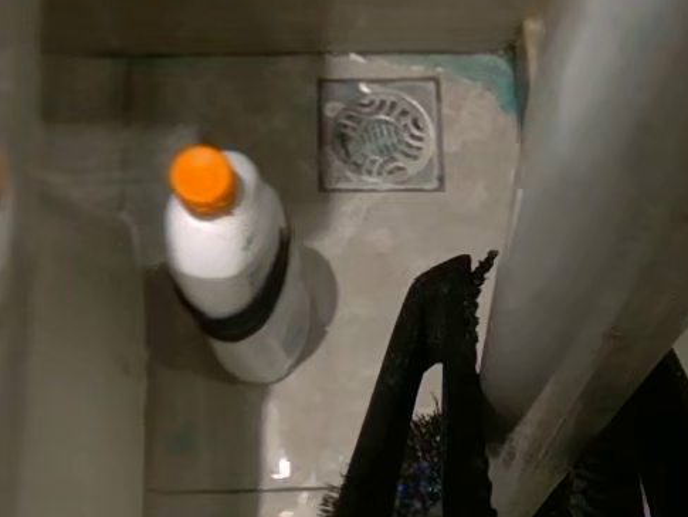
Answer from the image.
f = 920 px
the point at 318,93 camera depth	80.0 cm
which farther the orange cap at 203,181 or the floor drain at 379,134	the floor drain
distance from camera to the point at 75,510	55.1 cm
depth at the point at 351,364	71.3 cm
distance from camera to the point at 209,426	69.7 cm
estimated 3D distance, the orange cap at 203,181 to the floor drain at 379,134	33.5 cm
